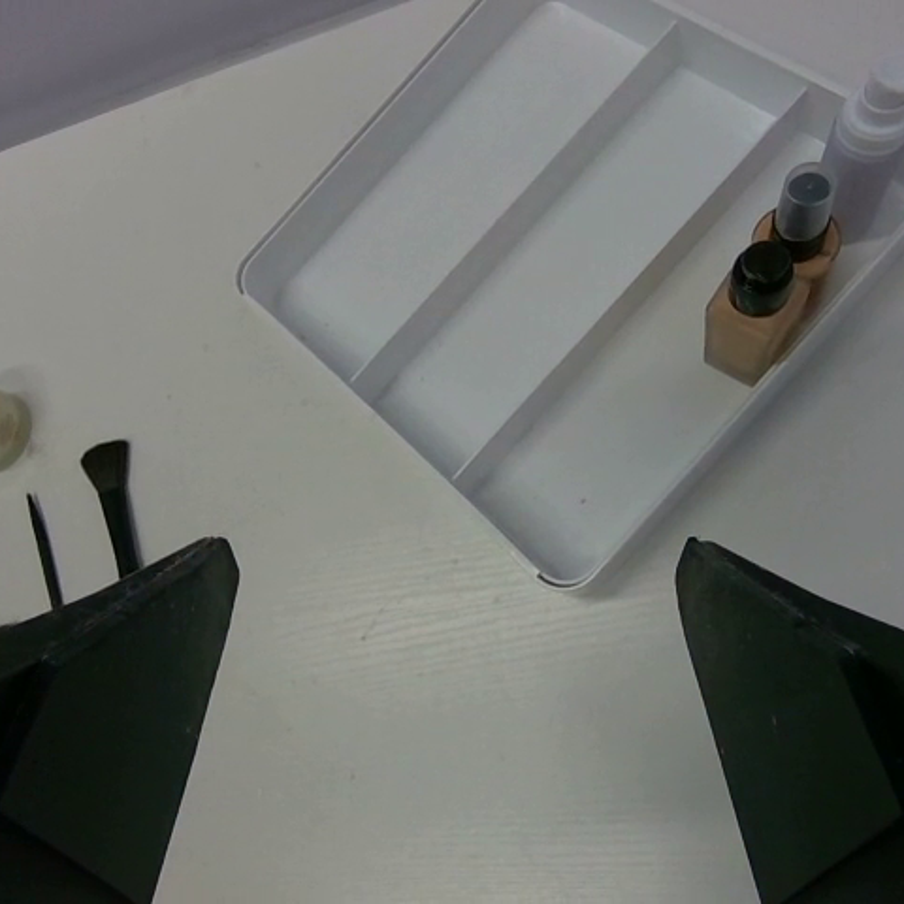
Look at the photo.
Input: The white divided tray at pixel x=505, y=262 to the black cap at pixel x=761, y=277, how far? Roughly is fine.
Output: The distance from the white divided tray at pixel x=505, y=262 to the black cap at pixel x=761, y=277 is 0.17 m.
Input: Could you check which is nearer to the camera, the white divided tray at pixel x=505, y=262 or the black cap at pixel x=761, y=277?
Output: When the white divided tray at pixel x=505, y=262 and the black cap at pixel x=761, y=277 are compared by distance to the camera, the closer is the black cap.
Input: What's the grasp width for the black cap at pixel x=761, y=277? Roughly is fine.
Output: The estimated width of the black cap at pixel x=761, y=277 is 0.02 m.
